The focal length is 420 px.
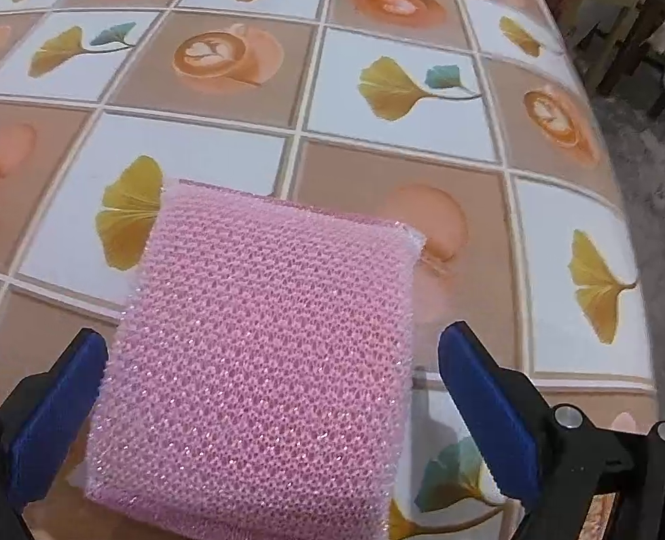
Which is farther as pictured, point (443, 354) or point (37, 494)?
point (443, 354)

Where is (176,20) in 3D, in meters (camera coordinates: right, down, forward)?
(-0.093, -0.153, 0.210)

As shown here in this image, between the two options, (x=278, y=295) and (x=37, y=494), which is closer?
(x=37, y=494)

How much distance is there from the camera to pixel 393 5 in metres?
0.24

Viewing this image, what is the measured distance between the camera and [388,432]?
0.10 meters

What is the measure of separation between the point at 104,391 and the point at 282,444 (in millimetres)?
49

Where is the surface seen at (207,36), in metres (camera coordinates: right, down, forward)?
(-0.069, -0.134, 0.205)

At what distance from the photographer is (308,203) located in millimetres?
163

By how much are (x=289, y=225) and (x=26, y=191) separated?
12.3cm

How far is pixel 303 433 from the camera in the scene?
3.95 inches

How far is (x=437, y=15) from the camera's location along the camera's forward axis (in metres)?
0.25

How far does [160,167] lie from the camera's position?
16.1 centimetres

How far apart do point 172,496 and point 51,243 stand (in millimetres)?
109

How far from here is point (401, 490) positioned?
0.391ft

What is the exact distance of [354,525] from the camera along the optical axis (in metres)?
0.10
